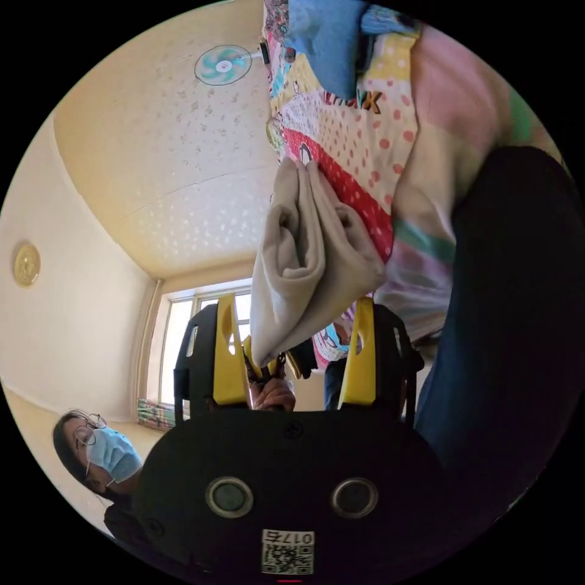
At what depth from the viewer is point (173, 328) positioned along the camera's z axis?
2553mm

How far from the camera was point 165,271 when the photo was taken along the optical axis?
98.18 inches

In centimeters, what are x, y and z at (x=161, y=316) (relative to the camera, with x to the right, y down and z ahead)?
(-231.0, 31.5, 247.3)

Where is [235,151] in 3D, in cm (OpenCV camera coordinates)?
(-54.4, -139.4, 121.1)

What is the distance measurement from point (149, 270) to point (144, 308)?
2.234 feet

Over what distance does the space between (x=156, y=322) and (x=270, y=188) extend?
2709mm

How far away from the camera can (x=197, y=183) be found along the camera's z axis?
1.410 metres

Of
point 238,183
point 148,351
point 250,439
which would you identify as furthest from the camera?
point 148,351

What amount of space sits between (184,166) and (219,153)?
0.404 m

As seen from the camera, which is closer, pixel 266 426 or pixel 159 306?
pixel 266 426

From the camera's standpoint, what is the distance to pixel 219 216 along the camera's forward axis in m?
1.830

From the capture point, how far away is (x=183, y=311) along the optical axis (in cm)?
268.2

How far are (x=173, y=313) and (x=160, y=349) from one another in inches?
27.28

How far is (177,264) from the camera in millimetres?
2409

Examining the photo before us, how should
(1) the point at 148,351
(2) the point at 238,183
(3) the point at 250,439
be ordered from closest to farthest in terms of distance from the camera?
(3) the point at 250,439 < (2) the point at 238,183 < (1) the point at 148,351

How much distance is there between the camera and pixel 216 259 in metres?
2.454

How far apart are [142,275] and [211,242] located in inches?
61.98

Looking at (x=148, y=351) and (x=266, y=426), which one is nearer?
(x=266, y=426)

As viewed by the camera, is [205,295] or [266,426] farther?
[205,295]

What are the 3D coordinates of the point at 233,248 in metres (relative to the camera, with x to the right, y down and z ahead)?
(-0.855, -0.716, 2.327)

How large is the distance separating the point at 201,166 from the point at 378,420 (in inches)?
80.93

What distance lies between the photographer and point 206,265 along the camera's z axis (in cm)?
255.9

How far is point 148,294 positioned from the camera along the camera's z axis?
8.030ft
